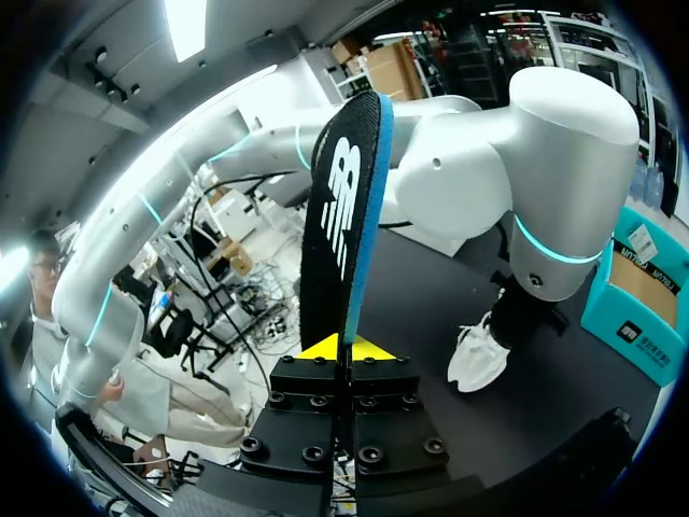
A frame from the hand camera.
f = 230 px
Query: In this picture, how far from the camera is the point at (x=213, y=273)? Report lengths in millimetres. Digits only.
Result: 2172
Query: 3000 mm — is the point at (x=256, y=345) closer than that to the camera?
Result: Yes.
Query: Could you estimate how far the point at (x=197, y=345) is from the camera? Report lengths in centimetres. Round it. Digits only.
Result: 193
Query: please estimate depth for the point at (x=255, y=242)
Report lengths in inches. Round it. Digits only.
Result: 133
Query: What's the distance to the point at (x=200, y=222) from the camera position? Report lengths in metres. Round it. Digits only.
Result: 3.88
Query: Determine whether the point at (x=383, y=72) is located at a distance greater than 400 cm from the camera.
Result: No.
